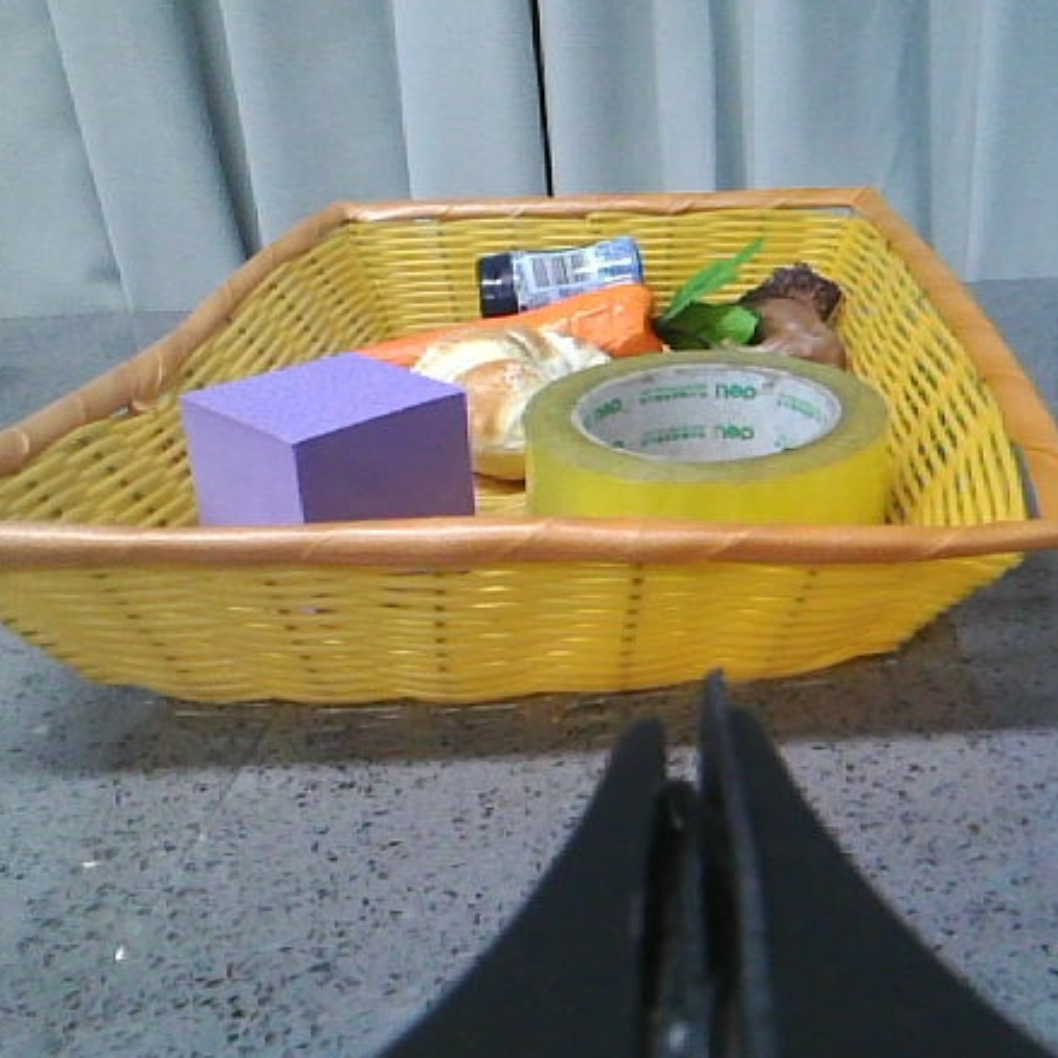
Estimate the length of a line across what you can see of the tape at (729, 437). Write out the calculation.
True size ≈ 10.3 cm
Opposite edges: (526, 436), (885, 436)
Size in pixels = 885 - 526 = 359 px
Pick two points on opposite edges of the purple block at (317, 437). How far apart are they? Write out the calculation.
True size ≈ 8.1 cm
Opposite edges: (188, 445), (465, 430)
Size in pixels = √((465 - 188)² + (445 - 430)²) = 277 px
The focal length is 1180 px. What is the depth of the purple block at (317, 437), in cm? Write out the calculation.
Depth = focal length × true size / size in pixels = 1180 × 8.1 / 277 = 34.5 cm
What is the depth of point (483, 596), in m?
0.278
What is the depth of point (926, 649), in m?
0.333
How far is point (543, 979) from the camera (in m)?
0.070
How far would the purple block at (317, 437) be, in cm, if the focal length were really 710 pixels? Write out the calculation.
Depth = focal length × true size / size in pixels = 710 × 8.1 / 277 = 20.8 cm
